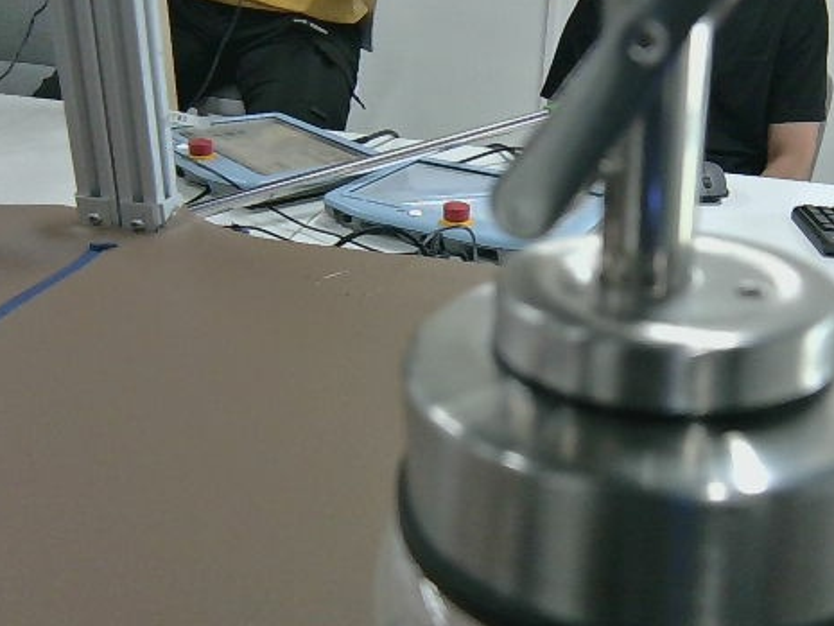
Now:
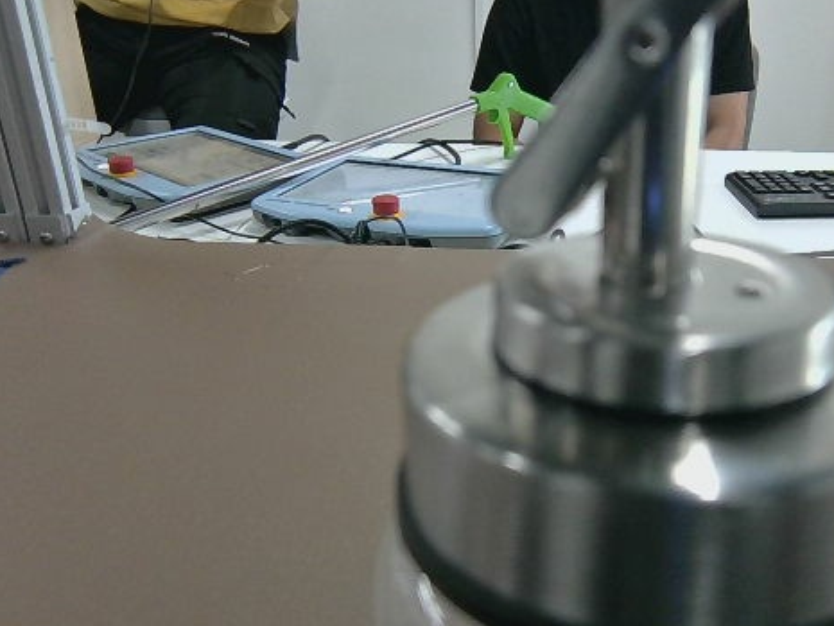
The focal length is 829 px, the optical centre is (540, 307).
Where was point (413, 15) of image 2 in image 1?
[486, 13]
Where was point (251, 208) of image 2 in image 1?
[323, 202]
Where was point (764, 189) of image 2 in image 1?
[833, 226]
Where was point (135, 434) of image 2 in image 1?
[221, 436]
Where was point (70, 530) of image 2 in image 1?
[160, 530]
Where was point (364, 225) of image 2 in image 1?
[440, 234]
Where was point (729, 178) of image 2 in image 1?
[796, 211]
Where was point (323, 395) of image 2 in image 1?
[402, 413]
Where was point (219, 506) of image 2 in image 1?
[302, 520]
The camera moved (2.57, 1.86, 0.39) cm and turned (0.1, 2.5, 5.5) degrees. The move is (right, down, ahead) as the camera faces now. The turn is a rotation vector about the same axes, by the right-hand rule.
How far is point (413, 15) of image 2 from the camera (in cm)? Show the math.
In image 1: (486, 13)
Lens distortion: small
With the camera's turn undone = (486, 13) rotated by (-0.1, -2.5, -5.5) degrees = (422, 22)
Parallax in x = 422 - 413 = 9 px, too small to triangulate
Estimated depth ≈ 233.6 cm
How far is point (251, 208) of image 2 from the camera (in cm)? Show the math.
In image 1: (323, 202)
Lens distortion: small
With the camera's turn undone = (323, 202) rotated by (-0.1, -2.5, -5.5) degrees = (275, 225)
Parallax in x = 275 - 251 = 24 px
Pixels from centre = 275 - 540 = -265 px
Depth = (focal length × move right - pixels from centre × move ahead) / parallax = (829 × 2.57 - (-265) × 0.39) / 24 = (2130.53 - (-103.35)) / 24 = 2233.88 / 24 = 93.1 cm
